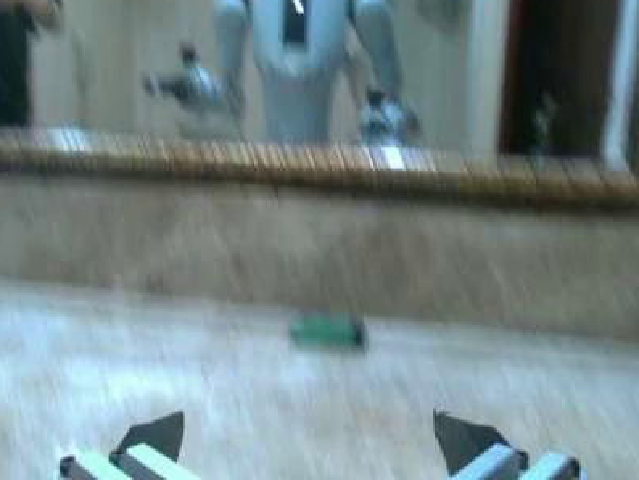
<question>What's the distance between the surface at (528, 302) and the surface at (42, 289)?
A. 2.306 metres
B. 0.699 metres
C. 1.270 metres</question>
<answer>B</answer>
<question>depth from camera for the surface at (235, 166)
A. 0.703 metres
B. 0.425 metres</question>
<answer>A</answer>
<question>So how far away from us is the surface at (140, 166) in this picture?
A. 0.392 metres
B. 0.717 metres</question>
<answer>B</answer>
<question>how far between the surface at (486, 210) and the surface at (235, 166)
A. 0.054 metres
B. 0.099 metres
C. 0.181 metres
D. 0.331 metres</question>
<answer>D</answer>
